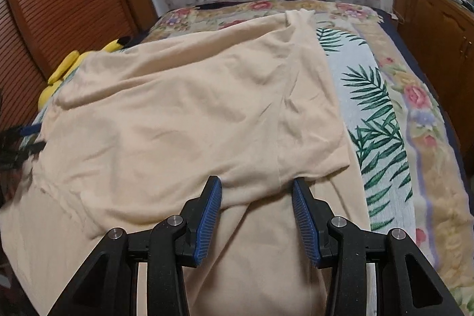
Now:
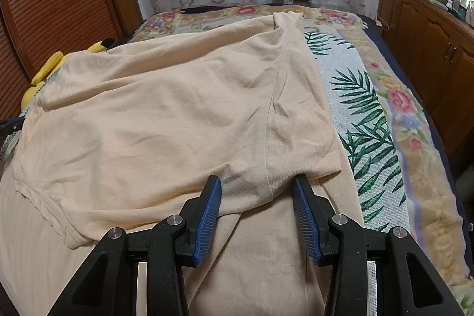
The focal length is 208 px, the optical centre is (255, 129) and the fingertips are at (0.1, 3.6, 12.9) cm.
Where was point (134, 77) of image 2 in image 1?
[151, 75]
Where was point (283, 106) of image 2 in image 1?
[293, 102]
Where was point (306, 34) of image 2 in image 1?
[318, 31]
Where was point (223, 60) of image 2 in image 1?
[236, 58]
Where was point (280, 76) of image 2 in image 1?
[292, 73]
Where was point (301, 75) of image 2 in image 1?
[312, 72]
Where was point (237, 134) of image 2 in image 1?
[249, 128]
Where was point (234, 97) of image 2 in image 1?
[247, 94]
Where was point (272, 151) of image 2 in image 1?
[283, 144]
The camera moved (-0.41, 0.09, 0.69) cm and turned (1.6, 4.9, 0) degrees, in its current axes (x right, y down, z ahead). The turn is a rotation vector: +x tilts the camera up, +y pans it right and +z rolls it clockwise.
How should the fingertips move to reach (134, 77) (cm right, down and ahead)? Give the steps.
In image 1: (151, 75)
Lens distortion: too large to triangulate
Depth by eye: about 21.2 cm
Right of the camera: about -14.6 cm
Down from the camera: about -6.2 cm
Offset = (right, down, depth) - fingertips = (-14.6, -6.2, 21.2) - (0.1, 3.6, 12.9) = (-14.7, -9.8, 8.3) cm
Would the fingertips close on that exact spot? no
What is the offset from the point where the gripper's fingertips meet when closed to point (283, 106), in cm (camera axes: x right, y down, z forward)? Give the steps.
In image 1: (293, 102)
Lens distortion: small
Corrected for the turn = (293, 102) rotated by (-1.6, -4.9, 0) degrees = (275, 108)
Disparity in x = 275 - 283 = -8 px, too small to triangulate
Depth by eye: about 14.7 cm
Right of the camera = (x - centre x) * depth / focal length = (283 - 255) * 14.7 / 208 = 2.0 cm
Down from the camera = (y - centre y) * depth / focal length = (106 - 129) * 14.7 / 208 = -1.6 cm
Offset = (right, down, depth) - fingertips = (2.0, -1.6, 14.7) - (0.1, 3.6, 12.9) = (1.9, -5.2, 1.8) cm
Would the fingertips close on that exact spot? no
